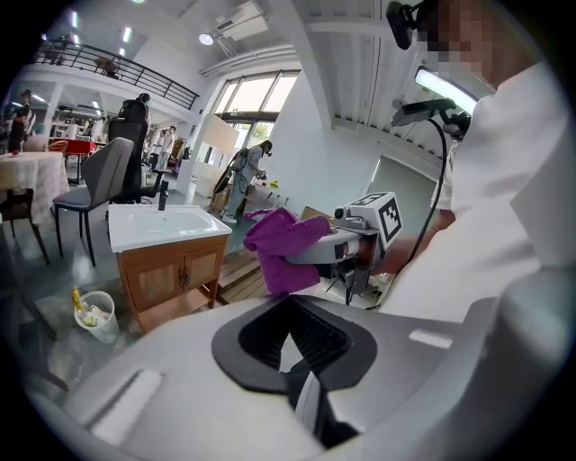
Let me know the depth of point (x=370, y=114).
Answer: Looks like 70 inches.
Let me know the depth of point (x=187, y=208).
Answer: Looks like 34 inches.
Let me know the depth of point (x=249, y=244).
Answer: Looks like 6 inches.
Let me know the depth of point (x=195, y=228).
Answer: Looks like 28 inches.
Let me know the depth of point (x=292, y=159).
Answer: Looks like 112 inches.
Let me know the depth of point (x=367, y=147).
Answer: Looks like 89 inches.
